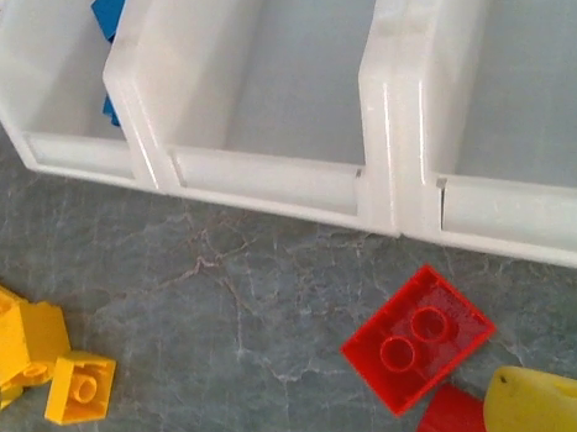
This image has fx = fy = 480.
<question>To have a horizontal scan of the image reach the red lego at (428, 327) only after the yellow blocky plastic brick at (79, 398), should it begin at the left or right edge?</question>
<answer>Left.</answer>
<question>Starting at the yellow blocky plastic brick at (79, 398) and applying the offset to the red lego at (428, 327) twice, on which side of the red lego at (428, 327) do you land, right or left?</question>
<answer>Right.</answer>
<question>Which side of the frame, right or left, holds the blue lego at (106, 9)?</question>
<answer>Left.</answer>
<question>If the hand sits mid-frame, which side of it, left or right, has less room to spare because of the blue lego at (106, 9)?</question>
<answer>Left.</answer>
<question>Comparing closeness to the camera, which of these claims is accurate: the blue lego at (106, 9) is nearer or the red lego at (428, 327) is nearer?</question>
<answer>The red lego is nearer.</answer>
